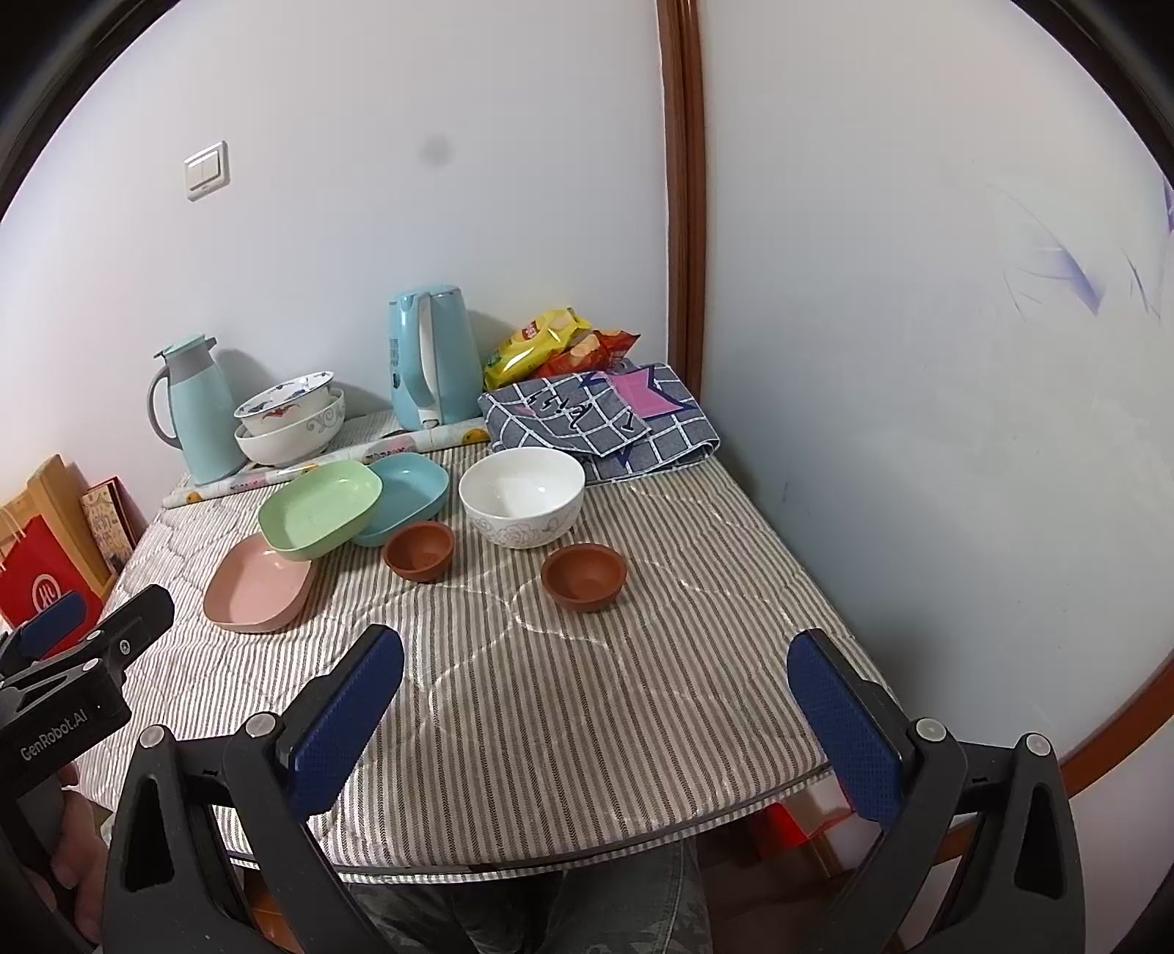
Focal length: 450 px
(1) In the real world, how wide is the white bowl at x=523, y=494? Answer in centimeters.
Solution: Approximately 11.8 centimeters.
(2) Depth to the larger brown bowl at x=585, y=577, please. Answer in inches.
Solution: Approximately 15.6 inches.
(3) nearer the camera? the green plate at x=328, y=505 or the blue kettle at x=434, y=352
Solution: The green plate.
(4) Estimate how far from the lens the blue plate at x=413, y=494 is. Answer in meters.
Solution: Approximately 0.509 meters.
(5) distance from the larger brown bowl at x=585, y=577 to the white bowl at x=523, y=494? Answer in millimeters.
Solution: Approximately 127 millimeters.
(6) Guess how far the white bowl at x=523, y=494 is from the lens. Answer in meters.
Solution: Approximately 0.475 meters.
